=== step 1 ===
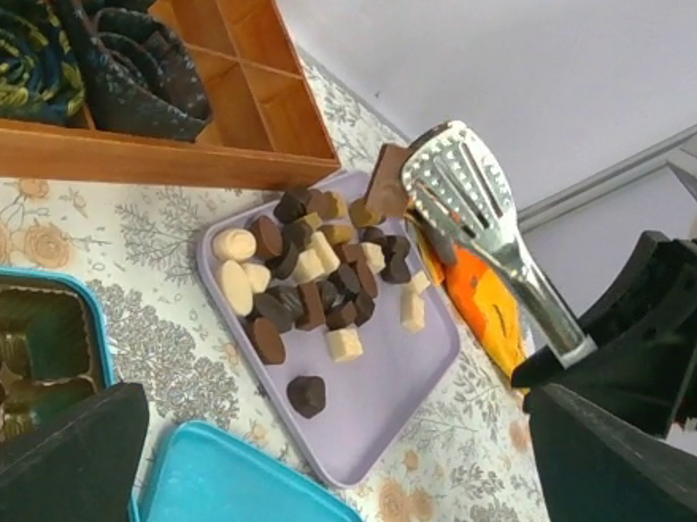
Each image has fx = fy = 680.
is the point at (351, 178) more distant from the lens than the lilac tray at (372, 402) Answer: Yes
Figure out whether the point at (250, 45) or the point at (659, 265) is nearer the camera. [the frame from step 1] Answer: That's the point at (659, 265).
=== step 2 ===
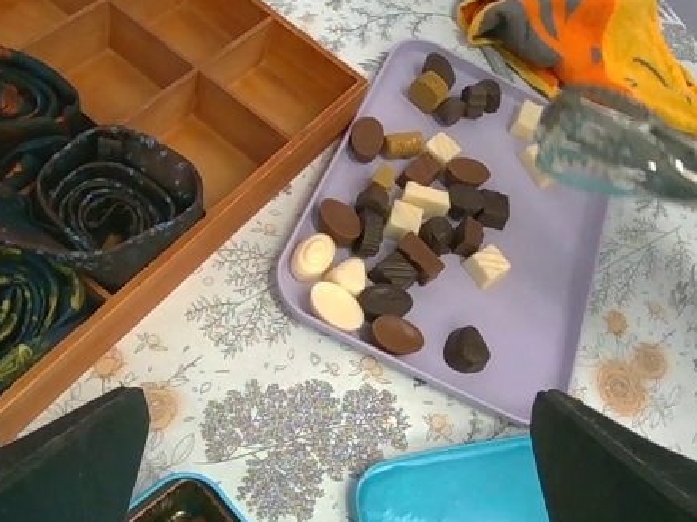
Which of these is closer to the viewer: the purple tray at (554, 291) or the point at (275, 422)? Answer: The point at (275, 422) is nearer the lens.
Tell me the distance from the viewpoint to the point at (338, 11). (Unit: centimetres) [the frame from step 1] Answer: The camera is 74.4 cm from the point at (338, 11).
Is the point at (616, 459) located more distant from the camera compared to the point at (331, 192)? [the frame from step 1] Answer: No
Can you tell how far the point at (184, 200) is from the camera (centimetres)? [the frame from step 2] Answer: Roughly 41.0 cm from the viewpoint.
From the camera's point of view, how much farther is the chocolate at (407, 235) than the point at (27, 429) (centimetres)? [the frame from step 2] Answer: My estimate is 11.6 cm.
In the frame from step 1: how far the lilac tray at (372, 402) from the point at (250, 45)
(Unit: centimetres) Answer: Straight line: 33.8 cm.
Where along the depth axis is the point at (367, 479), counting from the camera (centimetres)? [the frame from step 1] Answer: Roughly 53.0 cm from the viewpoint.
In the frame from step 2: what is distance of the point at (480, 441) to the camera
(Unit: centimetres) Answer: Somewhere near 44.3 cm.
